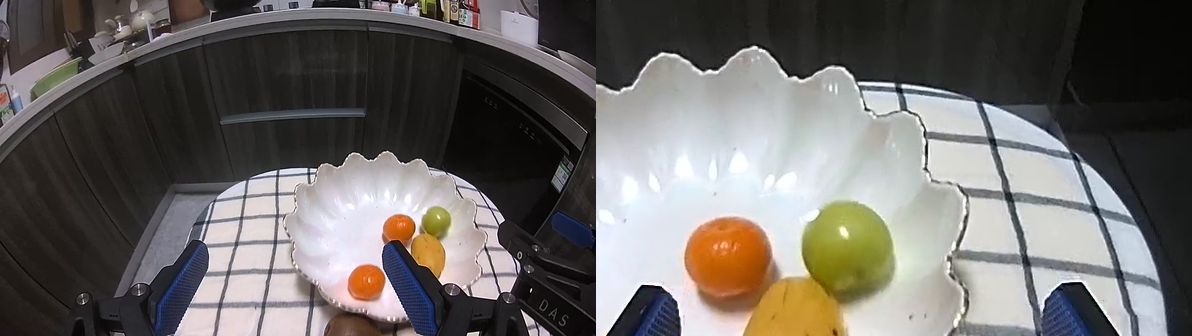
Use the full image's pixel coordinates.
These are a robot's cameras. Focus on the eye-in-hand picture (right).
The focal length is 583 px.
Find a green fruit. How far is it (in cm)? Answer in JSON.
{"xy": [847, 248], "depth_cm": 29.3}
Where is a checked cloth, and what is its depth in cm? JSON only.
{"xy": [1040, 241], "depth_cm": 35.5}
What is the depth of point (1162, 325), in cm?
30.5
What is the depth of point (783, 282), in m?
0.29
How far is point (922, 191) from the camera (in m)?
0.31
